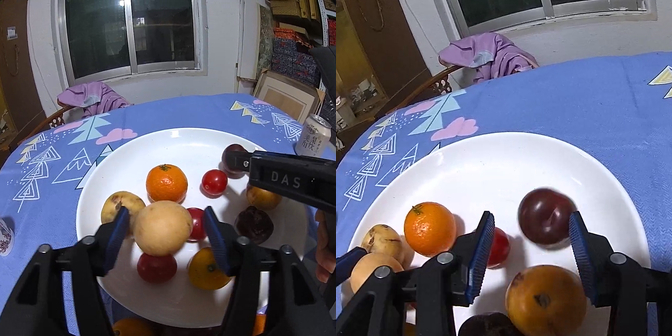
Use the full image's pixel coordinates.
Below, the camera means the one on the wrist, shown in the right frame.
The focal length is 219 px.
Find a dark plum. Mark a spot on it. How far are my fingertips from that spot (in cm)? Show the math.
Where the fingertips would meet: pixel (534, 222), depth ~ 12.9 cm
Dark plum: pixel (546, 217), depth ~ 13.0 cm
Ahead = object depth - fingertip depth = 13.0 - 12.9 = 0.1 cm
Right of the fingertips ~ 0.8 cm
Down from the fingertips ~ -0.3 cm
Distance = sqrt(ahead**2 + right**2 + down**2) = sqrt(0.1**2 + 0.8**2 + (-0.3)**2) = 0.9 cm
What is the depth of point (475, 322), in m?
0.099
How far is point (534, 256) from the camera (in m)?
0.149
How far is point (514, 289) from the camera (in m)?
0.101
